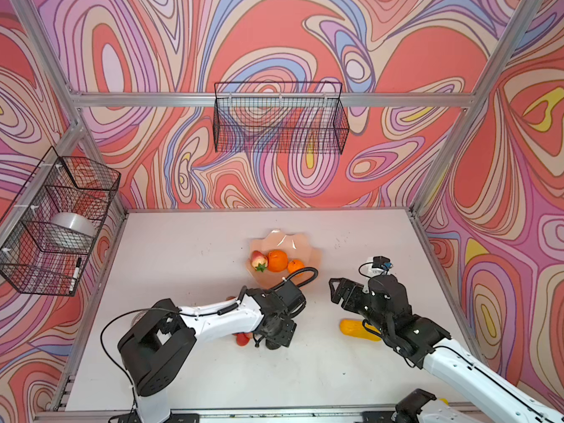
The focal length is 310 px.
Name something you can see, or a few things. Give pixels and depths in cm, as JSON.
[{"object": "red yellow fake strawberry", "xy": [258, 261], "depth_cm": 99.0}]
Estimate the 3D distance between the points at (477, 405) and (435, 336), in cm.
11.6
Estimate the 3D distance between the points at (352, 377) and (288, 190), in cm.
70.1
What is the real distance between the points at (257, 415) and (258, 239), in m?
0.544
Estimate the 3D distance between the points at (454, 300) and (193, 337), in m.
0.950
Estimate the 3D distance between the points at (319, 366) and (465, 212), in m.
0.677
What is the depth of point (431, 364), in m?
0.536
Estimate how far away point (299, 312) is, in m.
0.787
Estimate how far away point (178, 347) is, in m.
0.455
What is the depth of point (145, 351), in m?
0.479
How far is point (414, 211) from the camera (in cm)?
127.4
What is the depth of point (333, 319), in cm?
93.4
